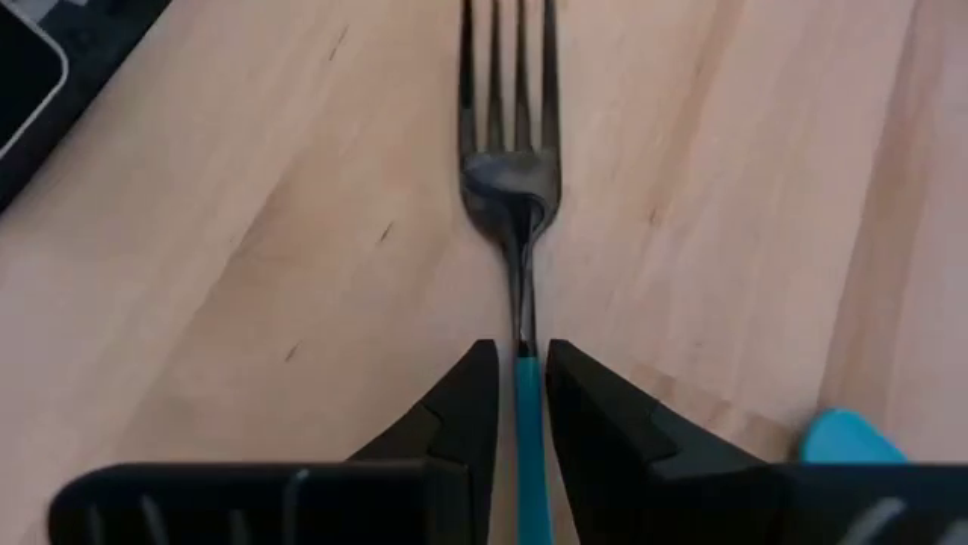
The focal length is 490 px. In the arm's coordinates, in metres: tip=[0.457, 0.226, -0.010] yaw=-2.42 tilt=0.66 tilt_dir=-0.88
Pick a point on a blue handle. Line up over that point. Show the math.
Blue handle: pixel (527, 397)
Spot straight below the gripper: (527, 357)
Error right in the image ≈ -0.002 m
Error up in the image ≈ -0.009 m
Image right, in the arm's axes = (cos(yaw), sin(yaw)) = (cos(-2.42), sin(-2.42)) = (-0.751, -0.661)
Image up, in the arm's axes = (-sin(yaw), cos(yaw)) = (0.661, -0.751)
Move = error right × image right + error up × image up = -0.002 × (-0.751, -0.661) + (-0.009) × (0.661, -0.751) = (-0.004, 0.008) m
Goal = tip + move = (0.457, 0.226) + (-0.004, 0.008) = (0.453, 0.234) m
Length of the move = √((-0.004)² + 0.008²) = 0.009 m
Lined up before moving (within 0.02 m)? 0.009 < 0.02, so yes
